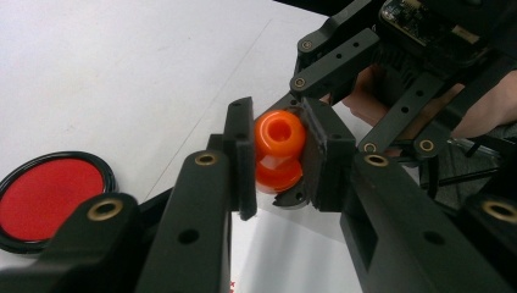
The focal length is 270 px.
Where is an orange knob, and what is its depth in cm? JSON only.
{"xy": [278, 127], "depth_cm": 10.6}
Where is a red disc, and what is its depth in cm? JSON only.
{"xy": [44, 195], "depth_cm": 16.2}
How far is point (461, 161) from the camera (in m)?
1.241
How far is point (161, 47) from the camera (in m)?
0.292
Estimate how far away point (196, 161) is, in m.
0.077
